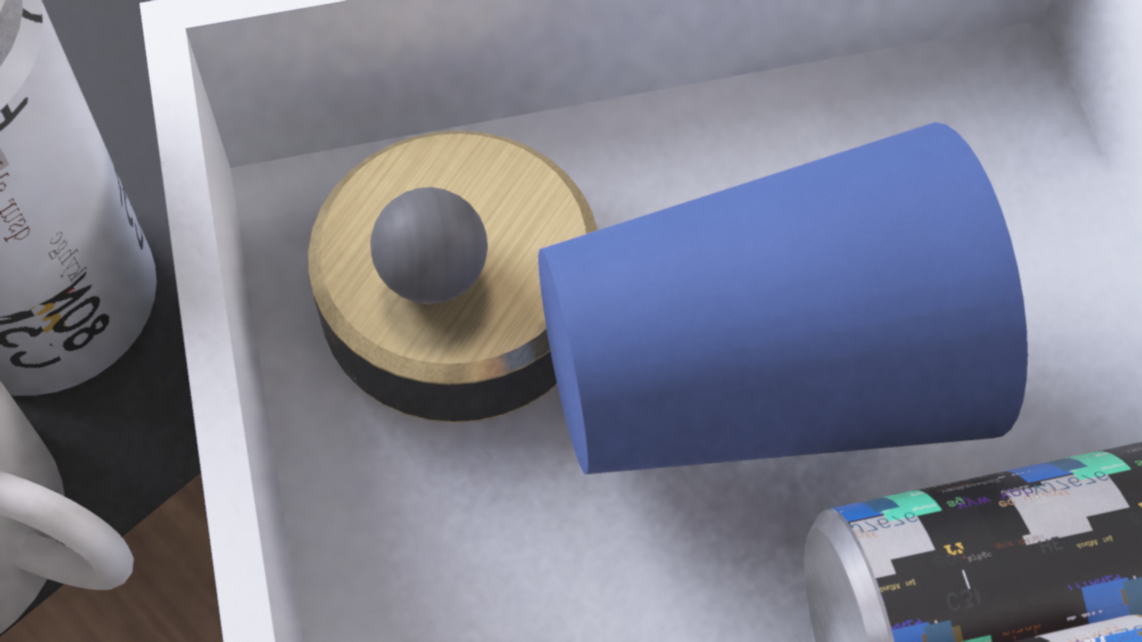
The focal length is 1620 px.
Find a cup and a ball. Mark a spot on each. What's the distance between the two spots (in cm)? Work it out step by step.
Cup: pixel (794, 315), depth ~ 39.7 cm
Ball: pixel (428, 245), depth ~ 43.4 cm
Gap in the image plane ~ 9.4 cm
Depth gap = 43.4 - 39.7 = 3.7 cm
Straight-line distance = sqrt(gap in the image plane**2 + depth gap**2) = sqrt(9.4**2 + 3.7**2) = 10.1 cm
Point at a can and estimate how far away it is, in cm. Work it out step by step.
Pixel: (467, 333)
Edges: (406, 414), (480, 132)
Size in pixels = sqrt((480 - 406)**2 + (414 - 132)**2) = 292 px
Real size ~ 8.7 cm
Depth = focal length * real size / size in pixels = 1620 * 8.7 / 292 = 48.3 cm
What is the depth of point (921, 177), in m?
0.406
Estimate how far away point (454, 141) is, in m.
0.486
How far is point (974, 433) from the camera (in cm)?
42.3
